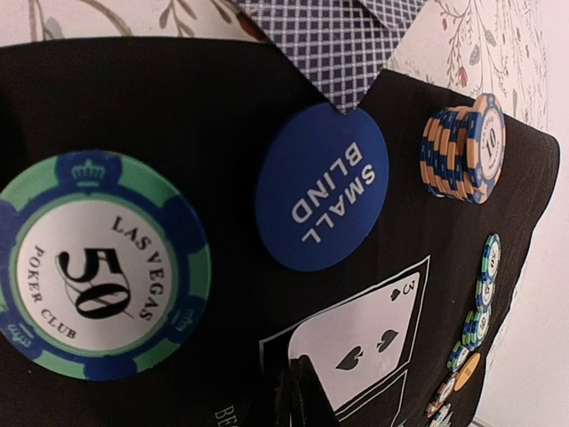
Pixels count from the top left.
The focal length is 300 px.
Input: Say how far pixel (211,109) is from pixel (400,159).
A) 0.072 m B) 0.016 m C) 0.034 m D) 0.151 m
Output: A
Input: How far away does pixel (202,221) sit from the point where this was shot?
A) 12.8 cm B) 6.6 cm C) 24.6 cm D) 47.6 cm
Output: B
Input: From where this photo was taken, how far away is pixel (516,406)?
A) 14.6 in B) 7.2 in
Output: A
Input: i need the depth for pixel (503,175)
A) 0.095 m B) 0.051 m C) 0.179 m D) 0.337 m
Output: C
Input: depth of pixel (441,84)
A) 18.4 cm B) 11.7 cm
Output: B
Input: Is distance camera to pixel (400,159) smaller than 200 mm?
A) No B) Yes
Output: B
